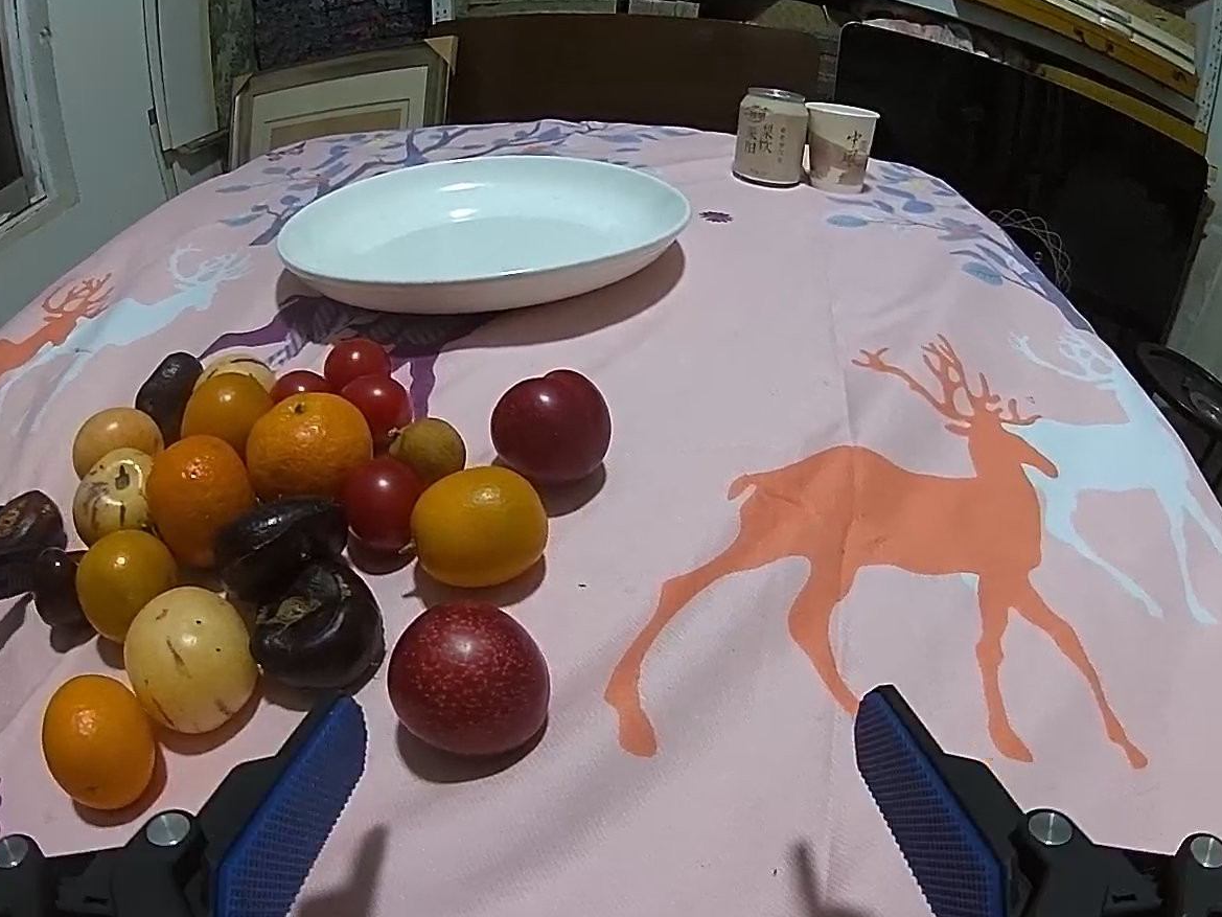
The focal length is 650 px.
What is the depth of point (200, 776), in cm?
14.1
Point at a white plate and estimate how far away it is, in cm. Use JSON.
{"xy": [465, 236], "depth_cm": 39.4}
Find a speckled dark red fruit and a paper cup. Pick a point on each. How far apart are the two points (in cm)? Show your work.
Speckled dark red fruit: at (465, 674), depth ≈ 13.8 cm
Paper cup: at (837, 132), depth ≈ 49.0 cm
Gap in the image plane ≈ 45.8 cm
Depth gap = 49.0 - 13.8 = 35.2 cm
Distance = sqrt(gap in the image plane^2 + depth gap^2) = sqrt(45.8^2 + 35.2^2) = 57.8 cm
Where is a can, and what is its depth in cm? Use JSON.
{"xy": [774, 118], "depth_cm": 48.6}
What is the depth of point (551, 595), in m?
0.195
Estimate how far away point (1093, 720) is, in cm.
15.5
